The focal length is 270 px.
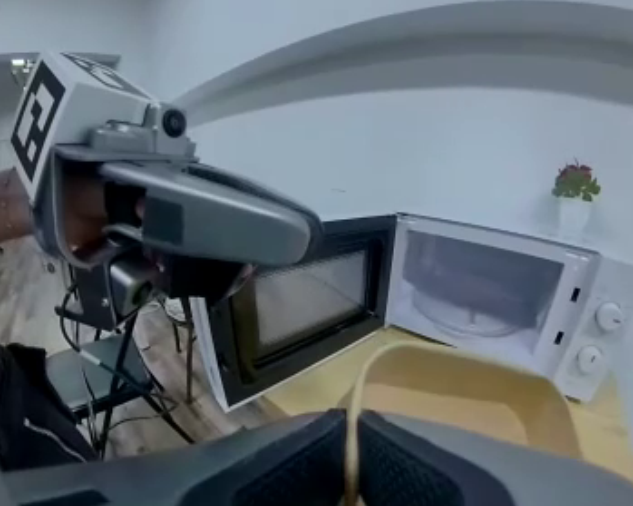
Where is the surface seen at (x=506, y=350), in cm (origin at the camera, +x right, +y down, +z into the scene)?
(34.4, 17.6, 40.6)

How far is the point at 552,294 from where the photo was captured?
358 millimetres

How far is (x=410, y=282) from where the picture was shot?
636mm

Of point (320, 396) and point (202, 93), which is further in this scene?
point (202, 93)

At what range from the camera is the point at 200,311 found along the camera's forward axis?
30.3 cm

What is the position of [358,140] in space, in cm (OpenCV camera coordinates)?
(13.9, -39.5, 91.9)

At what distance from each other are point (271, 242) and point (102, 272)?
0.104 metres

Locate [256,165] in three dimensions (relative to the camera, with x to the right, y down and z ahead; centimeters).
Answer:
(-30.3, -43.7, 135.6)

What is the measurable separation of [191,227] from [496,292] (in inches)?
29.06

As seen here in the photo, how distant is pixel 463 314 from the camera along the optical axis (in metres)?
0.525

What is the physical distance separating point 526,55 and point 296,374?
91.6 centimetres

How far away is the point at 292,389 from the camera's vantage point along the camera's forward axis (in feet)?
1.294

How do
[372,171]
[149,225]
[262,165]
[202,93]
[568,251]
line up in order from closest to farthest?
[149,225]
[568,251]
[372,171]
[262,165]
[202,93]

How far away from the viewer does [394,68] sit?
0.775m

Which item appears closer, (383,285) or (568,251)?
(568,251)

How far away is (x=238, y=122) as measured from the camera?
1.418 meters

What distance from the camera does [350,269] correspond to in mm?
467

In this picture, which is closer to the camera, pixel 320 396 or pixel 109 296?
pixel 109 296

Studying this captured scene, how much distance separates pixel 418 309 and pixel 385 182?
48.2 centimetres

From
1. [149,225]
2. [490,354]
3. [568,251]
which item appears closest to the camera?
[149,225]

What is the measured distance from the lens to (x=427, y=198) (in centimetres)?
78.2

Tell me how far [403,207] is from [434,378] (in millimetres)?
767

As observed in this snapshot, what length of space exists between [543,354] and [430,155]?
24.13 inches
